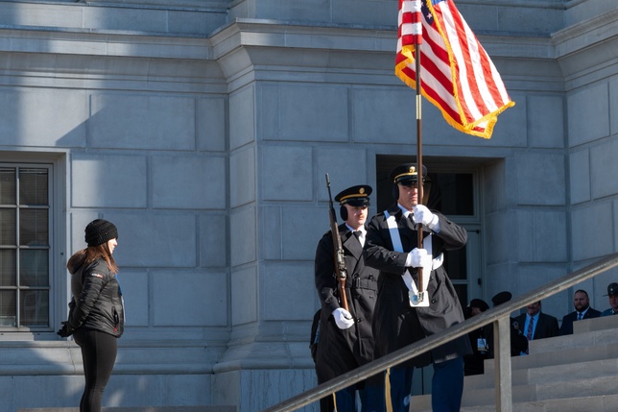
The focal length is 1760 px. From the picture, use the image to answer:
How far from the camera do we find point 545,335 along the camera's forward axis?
17.7m

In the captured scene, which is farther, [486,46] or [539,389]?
[486,46]

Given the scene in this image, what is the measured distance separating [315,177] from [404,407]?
8537 mm

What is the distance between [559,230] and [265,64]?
406cm

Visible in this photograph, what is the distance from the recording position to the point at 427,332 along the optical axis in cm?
1113

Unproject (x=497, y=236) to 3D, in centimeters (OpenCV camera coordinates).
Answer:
(222, 36, 2070)

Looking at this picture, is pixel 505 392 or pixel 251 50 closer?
pixel 505 392

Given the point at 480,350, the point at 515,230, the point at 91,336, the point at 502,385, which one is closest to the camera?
the point at 502,385

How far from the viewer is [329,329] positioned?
12.3 meters

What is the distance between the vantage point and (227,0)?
67.4 ft

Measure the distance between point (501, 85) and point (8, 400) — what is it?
804 cm

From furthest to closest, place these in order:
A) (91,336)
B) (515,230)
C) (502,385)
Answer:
1. (515,230)
2. (91,336)
3. (502,385)

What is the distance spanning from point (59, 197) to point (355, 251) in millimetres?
8119

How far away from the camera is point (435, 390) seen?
10.8 meters

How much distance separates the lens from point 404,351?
20.9 ft

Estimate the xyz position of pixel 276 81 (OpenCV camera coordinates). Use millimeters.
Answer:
(-356, -1382, 19479)

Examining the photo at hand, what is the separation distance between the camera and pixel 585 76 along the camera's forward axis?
2012 centimetres

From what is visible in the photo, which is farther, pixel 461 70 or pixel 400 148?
pixel 400 148

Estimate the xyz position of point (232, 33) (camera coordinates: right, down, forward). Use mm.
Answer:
(-841, -1904, 19380)

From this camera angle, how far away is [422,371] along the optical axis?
1977 centimetres

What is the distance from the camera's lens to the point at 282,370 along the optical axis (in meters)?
18.9

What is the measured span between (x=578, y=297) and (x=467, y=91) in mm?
5480

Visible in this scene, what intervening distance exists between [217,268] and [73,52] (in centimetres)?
293
